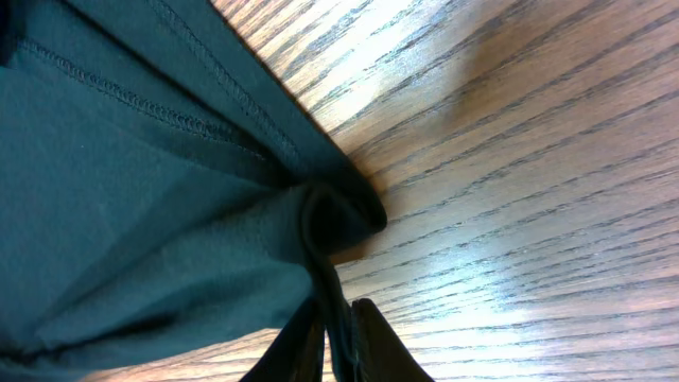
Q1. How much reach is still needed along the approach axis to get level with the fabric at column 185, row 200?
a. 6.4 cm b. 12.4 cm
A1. a

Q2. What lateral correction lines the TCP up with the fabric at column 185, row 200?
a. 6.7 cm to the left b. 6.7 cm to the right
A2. a

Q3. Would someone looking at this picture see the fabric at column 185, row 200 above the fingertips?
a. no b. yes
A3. b

